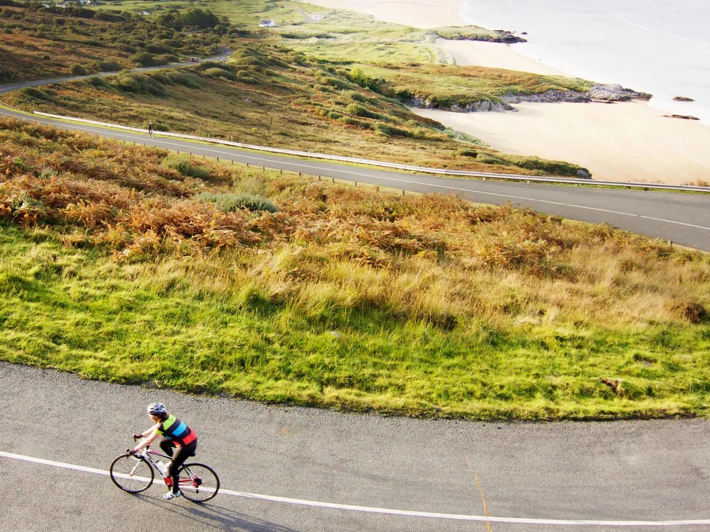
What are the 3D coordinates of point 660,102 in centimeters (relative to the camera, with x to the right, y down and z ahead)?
(3271, -1759, 7363)

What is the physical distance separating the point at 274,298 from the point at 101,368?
169 inches

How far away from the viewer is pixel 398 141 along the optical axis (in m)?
56.0

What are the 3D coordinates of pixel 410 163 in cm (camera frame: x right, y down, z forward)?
(350, -663, 4320)

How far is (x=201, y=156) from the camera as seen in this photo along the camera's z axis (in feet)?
115

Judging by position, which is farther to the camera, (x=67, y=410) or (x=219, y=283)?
(x=219, y=283)

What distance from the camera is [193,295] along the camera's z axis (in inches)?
538

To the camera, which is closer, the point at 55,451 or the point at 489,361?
the point at 55,451

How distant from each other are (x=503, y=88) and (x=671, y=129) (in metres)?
25.0

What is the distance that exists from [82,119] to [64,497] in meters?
42.1

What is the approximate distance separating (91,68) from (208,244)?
63467mm

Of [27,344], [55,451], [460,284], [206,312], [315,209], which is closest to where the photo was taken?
[55,451]

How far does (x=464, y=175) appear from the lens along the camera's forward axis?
38479 mm

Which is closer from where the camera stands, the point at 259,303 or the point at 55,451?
the point at 55,451

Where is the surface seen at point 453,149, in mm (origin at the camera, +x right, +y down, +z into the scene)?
(7783, -9389, 53743)

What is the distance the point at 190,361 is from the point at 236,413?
1.56m

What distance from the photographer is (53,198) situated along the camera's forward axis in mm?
17686

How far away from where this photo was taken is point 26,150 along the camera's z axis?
24.6 metres

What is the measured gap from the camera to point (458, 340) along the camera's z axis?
13808 millimetres

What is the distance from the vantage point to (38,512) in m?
7.67

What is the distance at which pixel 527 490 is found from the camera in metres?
9.46

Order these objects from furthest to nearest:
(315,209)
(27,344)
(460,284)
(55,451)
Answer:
(315,209), (460,284), (27,344), (55,451)

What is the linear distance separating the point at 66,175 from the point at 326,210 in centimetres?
926
